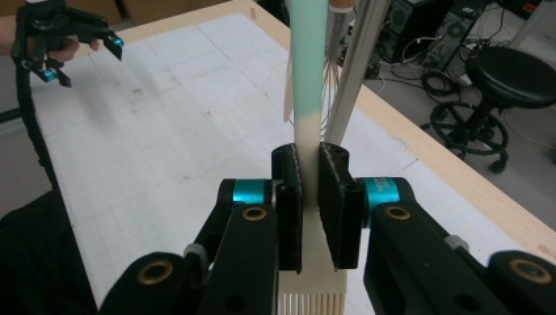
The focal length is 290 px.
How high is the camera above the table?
about 0.382 meters
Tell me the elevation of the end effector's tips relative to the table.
about 0.289 meters
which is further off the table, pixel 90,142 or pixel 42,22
pixel 42,22
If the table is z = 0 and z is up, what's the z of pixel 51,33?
about 0.140 meters
